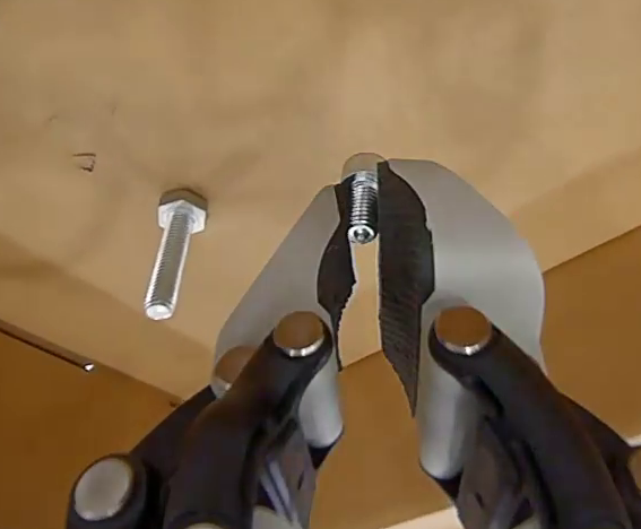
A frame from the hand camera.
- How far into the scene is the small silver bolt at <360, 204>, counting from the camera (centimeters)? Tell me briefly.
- 12.4 centimeters or so.
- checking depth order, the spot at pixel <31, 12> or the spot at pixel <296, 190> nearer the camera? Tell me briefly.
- The spot at pixel <31, 12>, it seems.
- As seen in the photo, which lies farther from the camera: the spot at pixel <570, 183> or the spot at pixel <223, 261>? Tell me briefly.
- Farther: the spot at pixel <223, 261>
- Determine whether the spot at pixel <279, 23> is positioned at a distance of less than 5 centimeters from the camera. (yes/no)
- no
